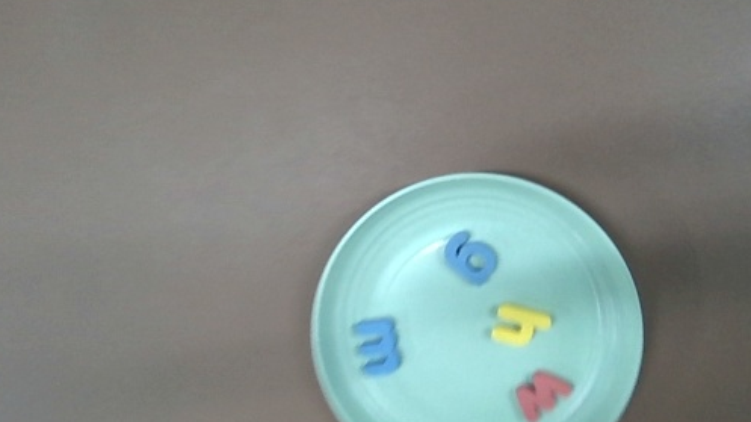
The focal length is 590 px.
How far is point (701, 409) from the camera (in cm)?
37.1
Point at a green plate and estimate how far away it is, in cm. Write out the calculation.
Position in the image: (460, 409)
Edges: (312, 333), (641, 333)
Span in the image = 641 - 312 = 329 px
Real span ~ 19.9 cm
Distance = focal length * real span / span in the image = 590 * 19.9 / 329 = 35.7 cm
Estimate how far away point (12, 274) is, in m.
0.412
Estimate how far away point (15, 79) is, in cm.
39.0
